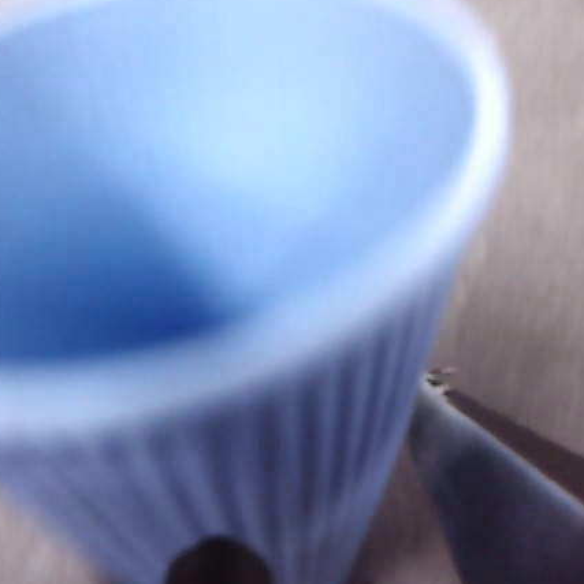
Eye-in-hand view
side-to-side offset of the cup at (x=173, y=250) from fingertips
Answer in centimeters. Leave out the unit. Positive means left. 0.8
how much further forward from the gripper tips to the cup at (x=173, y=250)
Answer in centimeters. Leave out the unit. 1.2
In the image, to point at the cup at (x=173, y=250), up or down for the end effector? up
